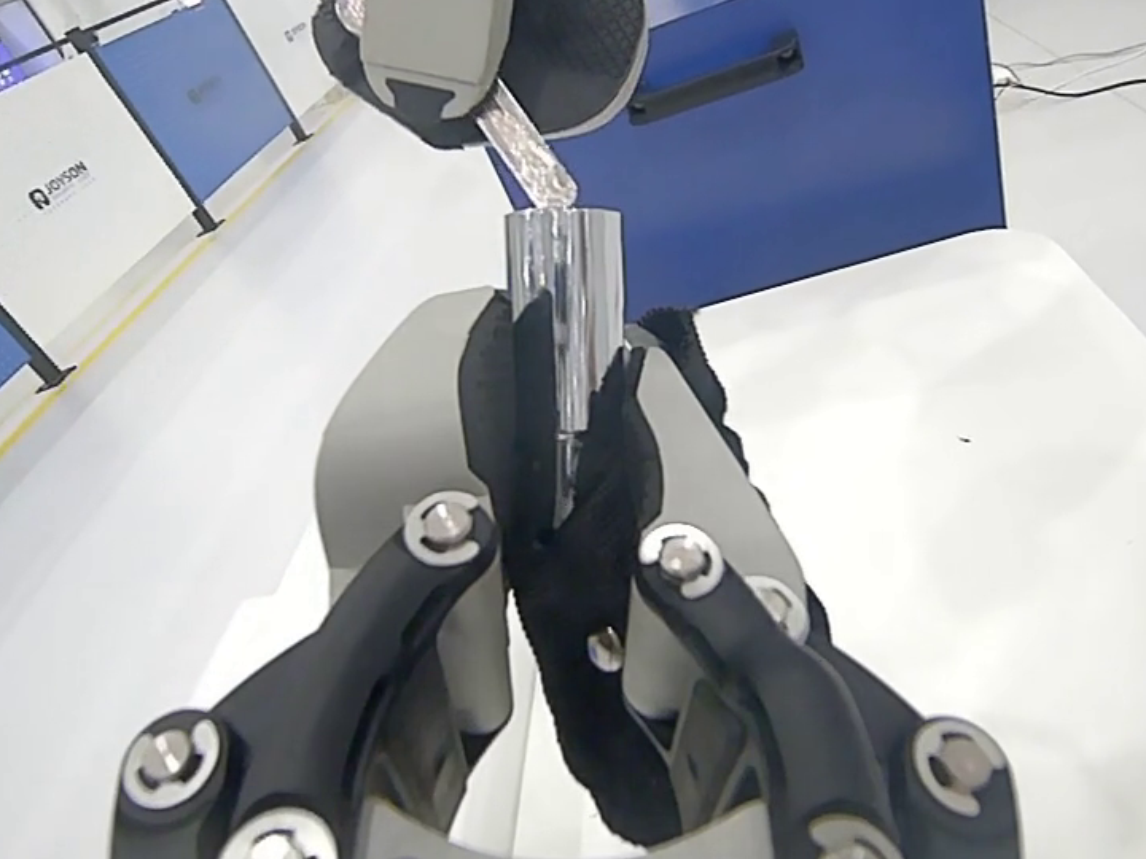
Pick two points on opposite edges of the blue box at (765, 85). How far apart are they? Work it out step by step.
Real size: about 30.7 cm
Edges: (593, 132), (985, 26)
Apparent size = sqrt((985 - 593)^2 + (132 - 26)^2) = 406 px
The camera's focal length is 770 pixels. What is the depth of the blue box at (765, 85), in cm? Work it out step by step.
Distance from the camera = focal length * real size / apparent size = 770 * 30.7 / 406 = 58.2 cm
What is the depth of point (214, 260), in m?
3.863
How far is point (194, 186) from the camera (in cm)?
434.5
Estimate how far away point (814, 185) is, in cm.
63.6
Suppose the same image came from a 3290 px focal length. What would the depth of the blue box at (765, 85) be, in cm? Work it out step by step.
Distance from the camera = focal length * real size / apparent size = 3290 * 30.7 / 406 = 248.8 cm
